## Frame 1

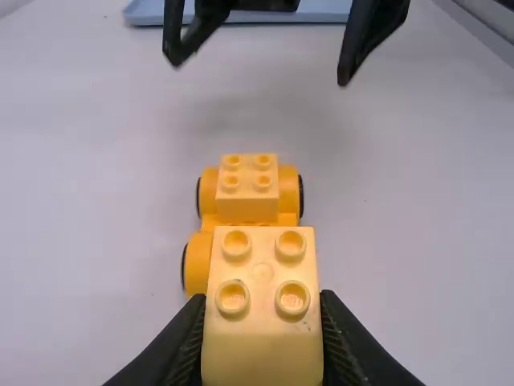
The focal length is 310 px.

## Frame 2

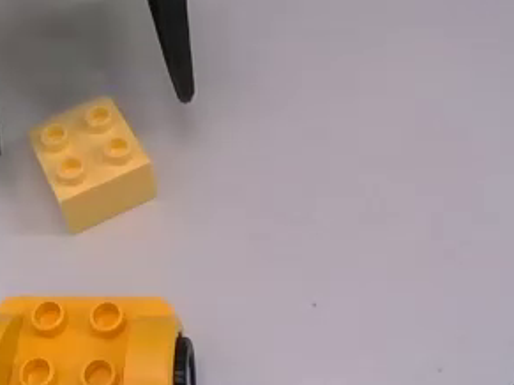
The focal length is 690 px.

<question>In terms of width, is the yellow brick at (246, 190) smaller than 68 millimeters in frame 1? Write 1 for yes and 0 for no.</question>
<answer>1</answer>
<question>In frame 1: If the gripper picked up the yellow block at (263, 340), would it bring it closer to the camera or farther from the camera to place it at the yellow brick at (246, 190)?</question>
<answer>Farther.</answer>
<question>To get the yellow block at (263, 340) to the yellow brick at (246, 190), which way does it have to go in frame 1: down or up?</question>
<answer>Up.</answer>
